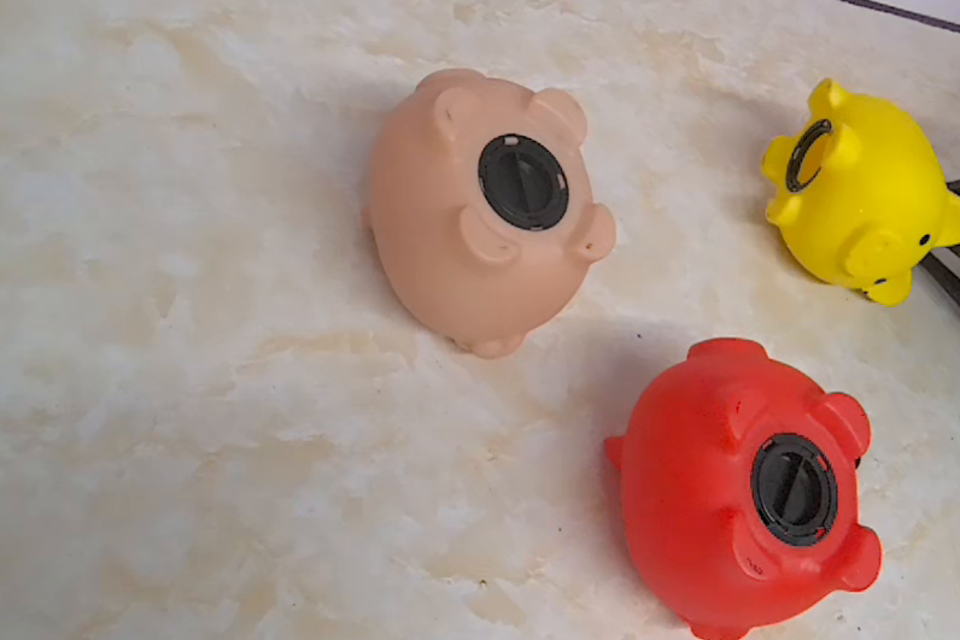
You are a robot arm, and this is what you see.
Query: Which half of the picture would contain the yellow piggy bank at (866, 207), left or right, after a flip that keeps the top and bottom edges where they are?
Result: Left
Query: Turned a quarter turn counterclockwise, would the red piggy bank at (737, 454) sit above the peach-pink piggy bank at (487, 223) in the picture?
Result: Yes
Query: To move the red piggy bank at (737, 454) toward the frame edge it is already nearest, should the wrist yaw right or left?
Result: Left
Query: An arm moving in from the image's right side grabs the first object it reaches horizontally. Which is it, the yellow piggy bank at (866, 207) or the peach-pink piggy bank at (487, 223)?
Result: The yellow piggy bank
